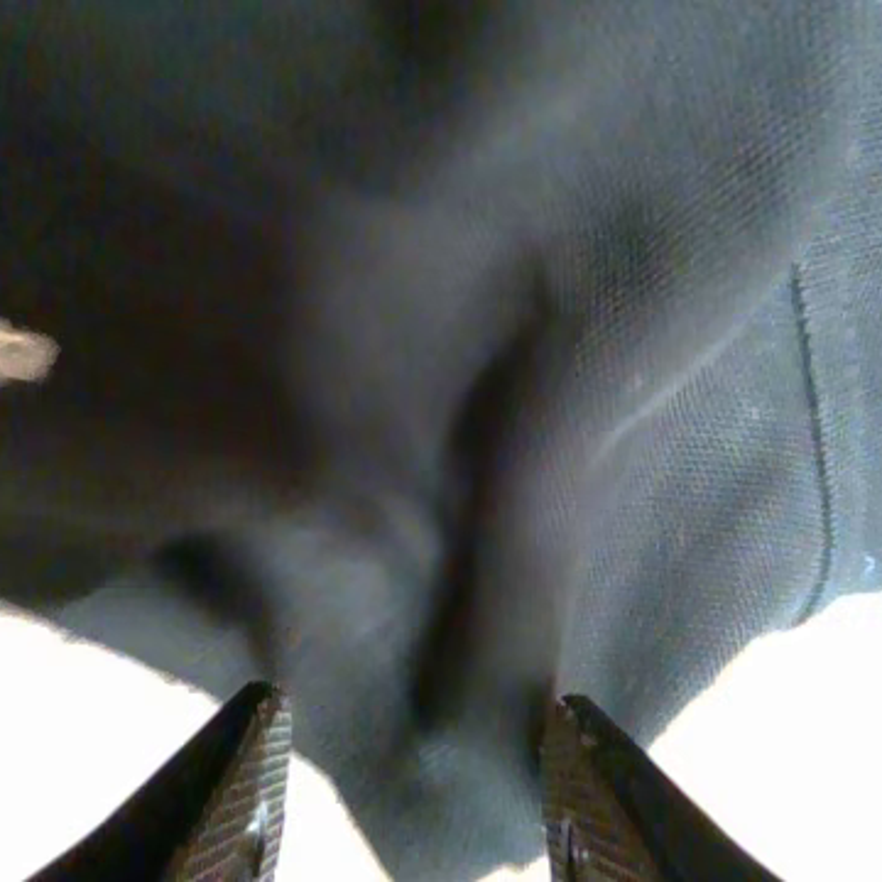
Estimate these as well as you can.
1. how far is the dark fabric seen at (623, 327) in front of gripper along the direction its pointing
1.0 inches
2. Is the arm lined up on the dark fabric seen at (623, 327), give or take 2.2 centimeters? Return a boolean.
false
